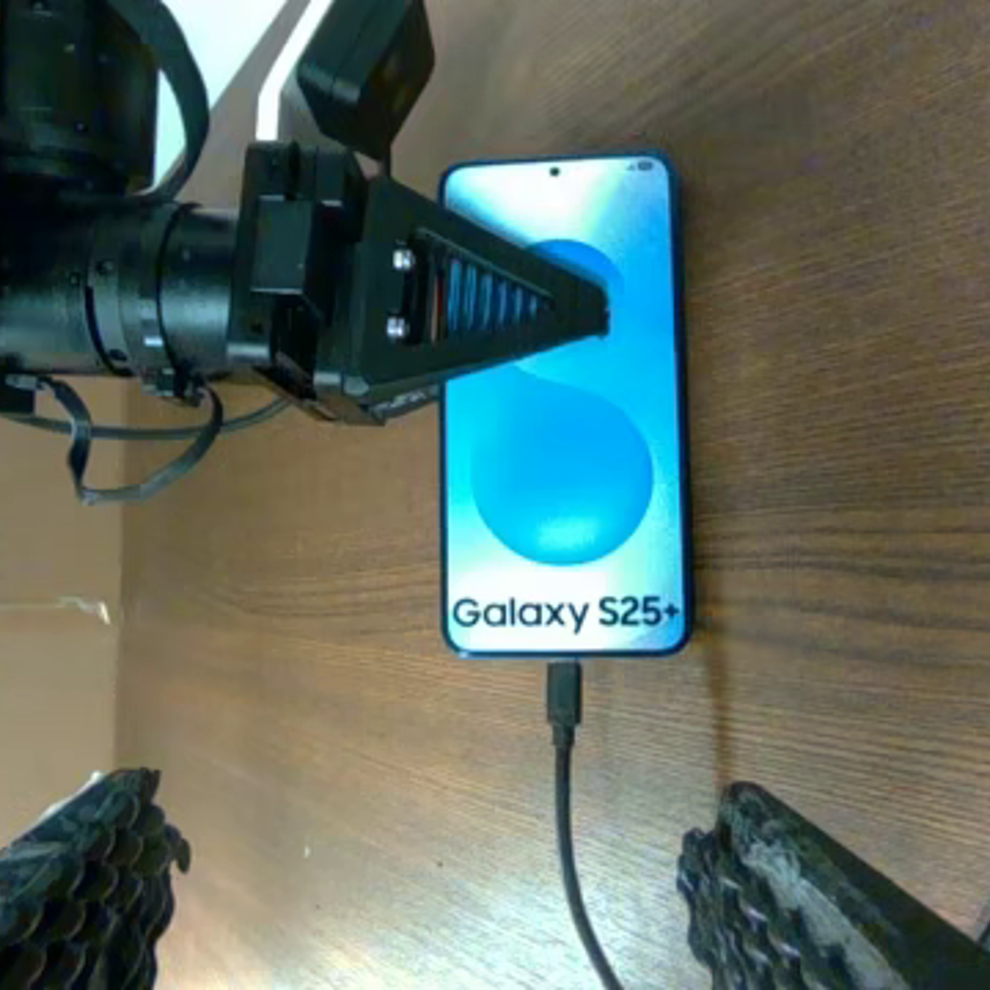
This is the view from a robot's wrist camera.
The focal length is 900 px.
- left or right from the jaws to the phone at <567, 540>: Right.
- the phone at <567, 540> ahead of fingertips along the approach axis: 0.17m.
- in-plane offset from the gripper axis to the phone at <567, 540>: Right by 0.04m, then down by 0.06m.
